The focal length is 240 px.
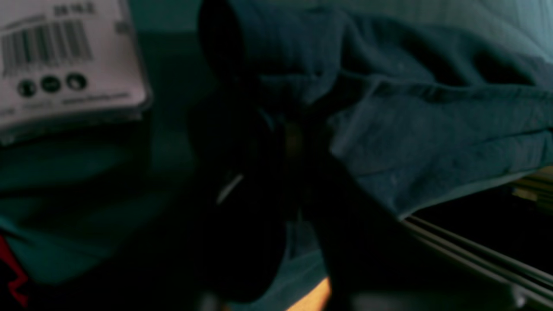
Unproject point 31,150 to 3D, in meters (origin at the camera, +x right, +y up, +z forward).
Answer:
(-0.072, 0.002, 0.066)

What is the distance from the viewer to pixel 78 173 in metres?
0.074

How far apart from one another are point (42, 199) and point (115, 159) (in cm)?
2.3

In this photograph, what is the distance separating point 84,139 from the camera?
2.86 inches

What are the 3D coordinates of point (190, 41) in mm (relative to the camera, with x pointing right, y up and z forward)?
(-34, 43, 87)

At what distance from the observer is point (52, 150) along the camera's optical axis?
69mm

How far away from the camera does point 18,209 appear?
69mm

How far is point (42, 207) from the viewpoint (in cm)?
7.2

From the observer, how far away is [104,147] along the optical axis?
0.076 meters

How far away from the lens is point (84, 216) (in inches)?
3.05

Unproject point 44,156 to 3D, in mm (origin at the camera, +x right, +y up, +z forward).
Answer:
(-70, 0, 68)

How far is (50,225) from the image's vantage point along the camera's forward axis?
7.3 cm

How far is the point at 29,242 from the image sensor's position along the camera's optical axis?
0.071 m
